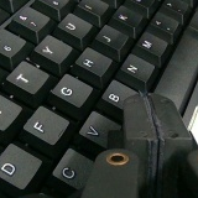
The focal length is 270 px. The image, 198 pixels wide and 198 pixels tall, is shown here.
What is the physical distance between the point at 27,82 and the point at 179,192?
0.076m

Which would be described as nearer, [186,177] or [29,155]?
[186,177]

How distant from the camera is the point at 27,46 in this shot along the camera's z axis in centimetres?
12.8

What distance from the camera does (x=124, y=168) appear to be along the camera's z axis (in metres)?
0.061

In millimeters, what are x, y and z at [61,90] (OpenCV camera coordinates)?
(-16, -3, 117)

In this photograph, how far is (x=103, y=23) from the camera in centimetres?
14.6

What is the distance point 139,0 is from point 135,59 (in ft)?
0.146

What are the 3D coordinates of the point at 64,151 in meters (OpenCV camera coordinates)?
(-0.013, 0.021, 0.110)

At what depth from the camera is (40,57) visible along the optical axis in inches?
4.95

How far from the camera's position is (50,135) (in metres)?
0.107

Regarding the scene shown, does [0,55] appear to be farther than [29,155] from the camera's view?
Yes

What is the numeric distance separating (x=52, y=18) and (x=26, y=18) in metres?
0.014

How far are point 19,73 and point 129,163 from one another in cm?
7.4

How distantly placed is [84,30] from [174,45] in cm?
5.2

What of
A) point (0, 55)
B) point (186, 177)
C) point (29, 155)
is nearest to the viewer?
point (186, 177)

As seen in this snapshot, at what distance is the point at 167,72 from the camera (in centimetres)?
13.1

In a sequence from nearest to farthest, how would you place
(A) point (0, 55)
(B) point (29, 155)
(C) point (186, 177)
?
(C) point (186, 177), (B) point (29, 155), (A) point (0, 55)

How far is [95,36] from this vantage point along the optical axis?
0.466 feet

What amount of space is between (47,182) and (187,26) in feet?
0.380

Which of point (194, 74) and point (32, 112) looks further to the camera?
point (194, 74)

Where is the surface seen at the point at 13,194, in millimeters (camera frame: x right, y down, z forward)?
(-30, 34, 97)

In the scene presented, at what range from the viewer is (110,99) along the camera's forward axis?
0.119 metres

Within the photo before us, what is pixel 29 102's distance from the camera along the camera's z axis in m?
0.114
